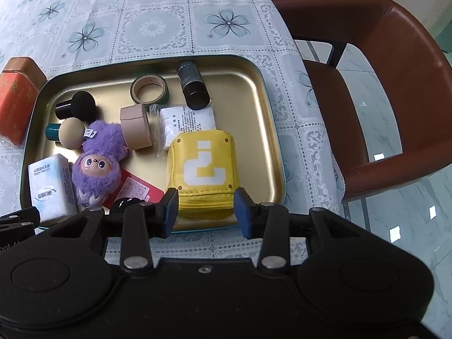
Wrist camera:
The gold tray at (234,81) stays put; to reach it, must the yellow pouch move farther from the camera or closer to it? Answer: Farther.
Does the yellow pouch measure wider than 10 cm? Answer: No.
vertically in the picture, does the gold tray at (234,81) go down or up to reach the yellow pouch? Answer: Down.
